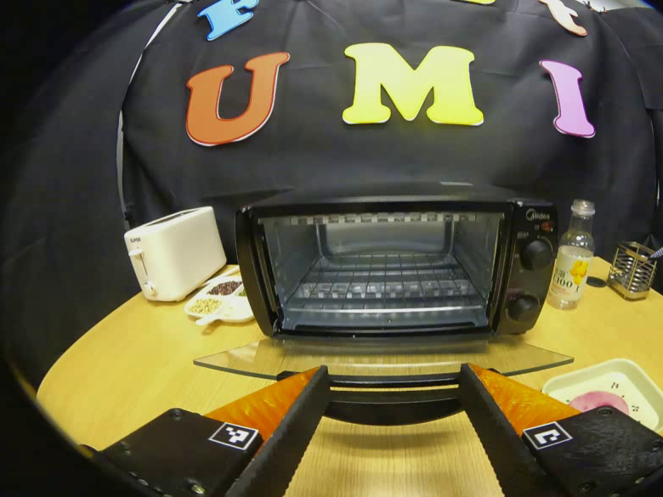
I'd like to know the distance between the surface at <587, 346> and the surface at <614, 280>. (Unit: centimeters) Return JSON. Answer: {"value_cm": 23.1}
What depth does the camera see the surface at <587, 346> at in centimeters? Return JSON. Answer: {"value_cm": 20.1}
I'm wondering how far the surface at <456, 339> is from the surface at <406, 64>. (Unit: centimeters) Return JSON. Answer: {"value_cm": 66.6}
